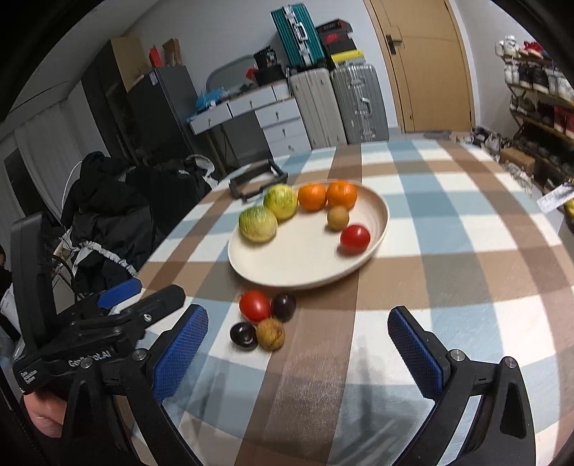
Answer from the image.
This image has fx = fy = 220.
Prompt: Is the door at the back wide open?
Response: No, the door at the back is closed.

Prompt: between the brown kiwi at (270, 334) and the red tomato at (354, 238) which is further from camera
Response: That's the red tomato.

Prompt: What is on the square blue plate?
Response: The plate is not square or blue; it is a round, cream one holding several fruit-like items.

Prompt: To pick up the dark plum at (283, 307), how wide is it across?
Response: Around 2.3cm, I'd say.

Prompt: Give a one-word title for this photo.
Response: Fruit

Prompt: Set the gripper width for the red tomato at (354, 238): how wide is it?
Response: About 3.4cm.

